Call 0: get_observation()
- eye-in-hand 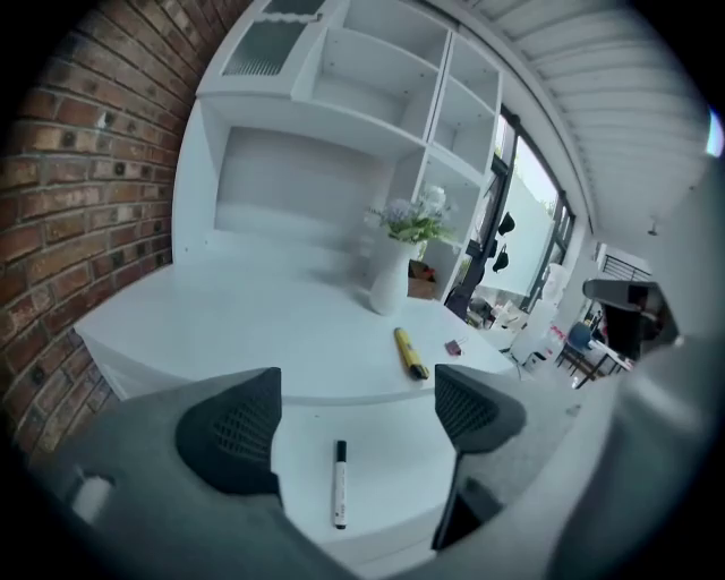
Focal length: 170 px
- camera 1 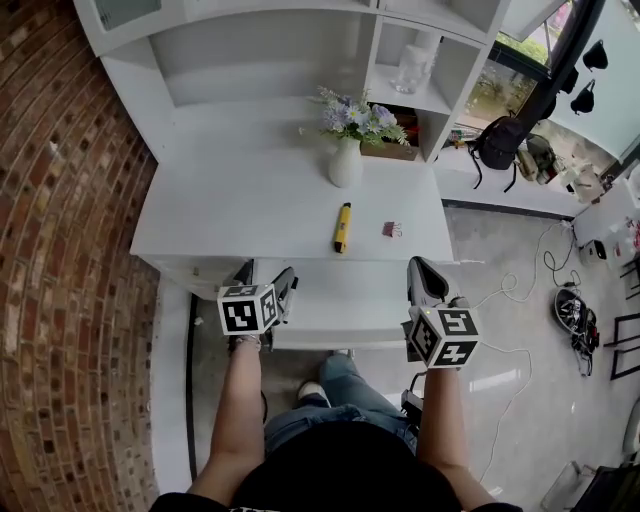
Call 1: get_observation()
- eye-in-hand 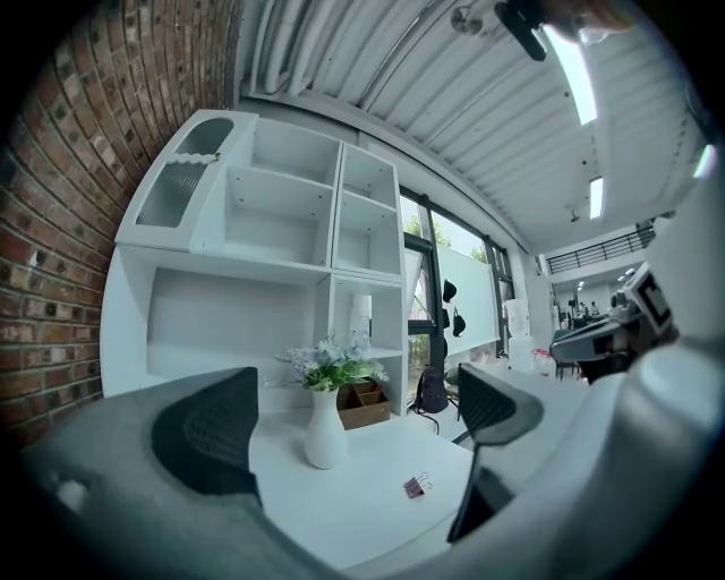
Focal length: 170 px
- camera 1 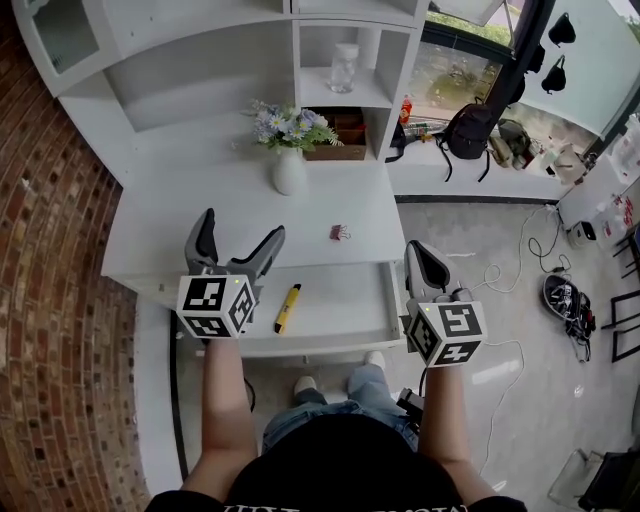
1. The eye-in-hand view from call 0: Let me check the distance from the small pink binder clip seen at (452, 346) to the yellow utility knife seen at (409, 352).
14.4cm
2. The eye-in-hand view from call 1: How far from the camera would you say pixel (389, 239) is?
72.5cm
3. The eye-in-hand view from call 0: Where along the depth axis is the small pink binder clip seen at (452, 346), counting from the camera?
37.4cm
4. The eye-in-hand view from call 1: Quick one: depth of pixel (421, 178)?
162.1cm
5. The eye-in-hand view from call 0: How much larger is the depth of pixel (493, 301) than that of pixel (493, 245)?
50.2cm
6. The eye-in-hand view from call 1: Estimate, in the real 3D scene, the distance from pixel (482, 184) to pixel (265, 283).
276.7cm
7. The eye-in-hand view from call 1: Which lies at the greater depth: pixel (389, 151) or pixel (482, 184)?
pixel (482, 184)
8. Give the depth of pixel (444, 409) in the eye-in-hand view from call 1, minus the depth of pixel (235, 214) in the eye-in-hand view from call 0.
51.2cm
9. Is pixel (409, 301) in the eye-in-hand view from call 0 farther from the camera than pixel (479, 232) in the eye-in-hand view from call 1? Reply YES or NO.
NO
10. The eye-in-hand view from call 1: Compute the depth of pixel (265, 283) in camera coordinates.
66.7cm
